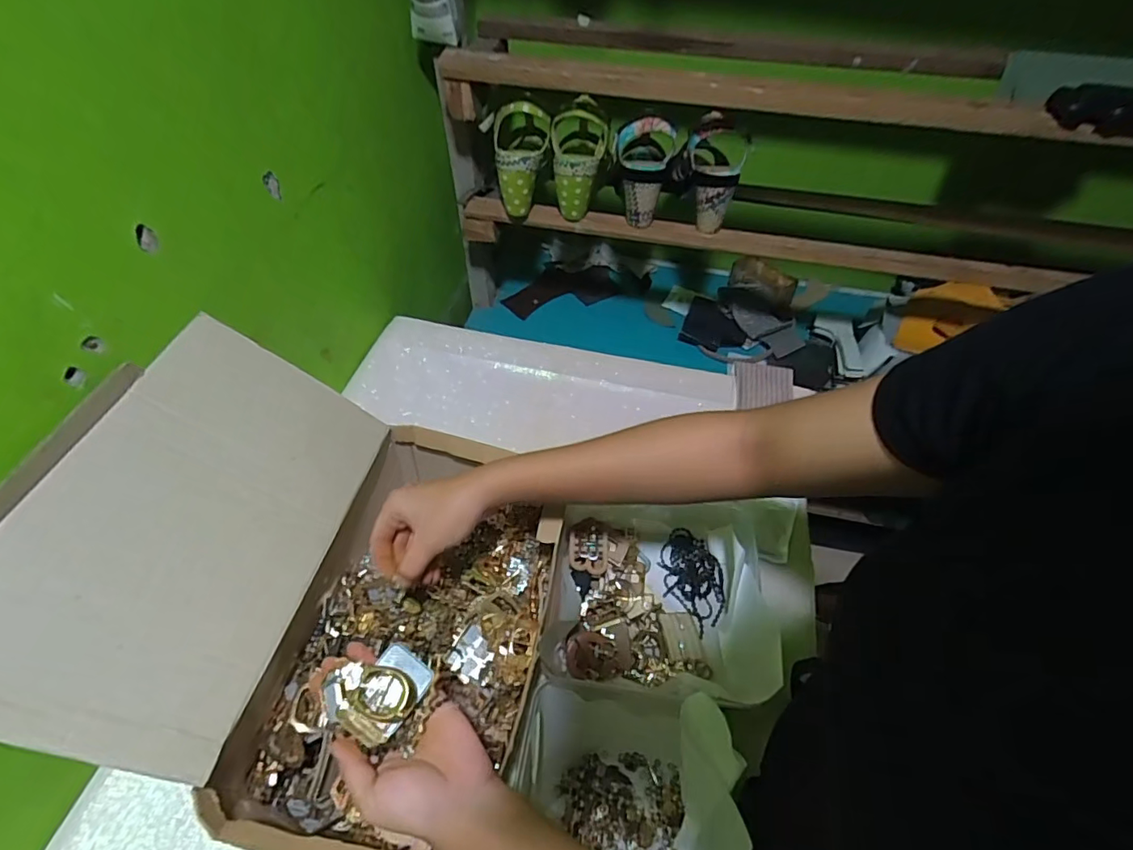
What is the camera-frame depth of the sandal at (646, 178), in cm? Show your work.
Edge pixels: (663, 117), (627, 224)
Physical span across the view: about 15.6 cm
Span in the image = sqrt((663 - 627)^2 + (224 - 117)^2) = 113 px
Focal length: about 530 px
Depth = focal length * physical span / span in the image = 530 * 15.6 / 113 = 73.2 cm
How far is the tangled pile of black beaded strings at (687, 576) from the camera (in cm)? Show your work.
Edge pixels: (699, 537), (700, 637)
Physical span across the view: about 10.5 cm
Span in the image = sqrt((700 - 699)^2 + (637 - 537)^2) = 100 px
Depth = focal length * physical span / span in the image = 530 * 10.5 / 100 = 55.6 cm
